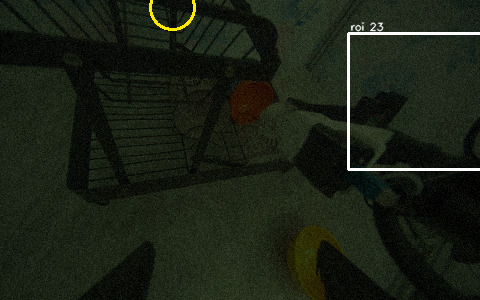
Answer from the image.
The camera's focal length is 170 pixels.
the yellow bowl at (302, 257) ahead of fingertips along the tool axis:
5 in.
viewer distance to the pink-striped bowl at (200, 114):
15 in.
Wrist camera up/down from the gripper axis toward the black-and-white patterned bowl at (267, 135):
Up.
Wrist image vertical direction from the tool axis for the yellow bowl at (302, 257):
Down.
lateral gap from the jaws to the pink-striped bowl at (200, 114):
3 in left.
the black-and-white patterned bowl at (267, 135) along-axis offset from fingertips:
5 in.
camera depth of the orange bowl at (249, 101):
17 in.
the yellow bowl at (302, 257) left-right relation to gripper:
Right.
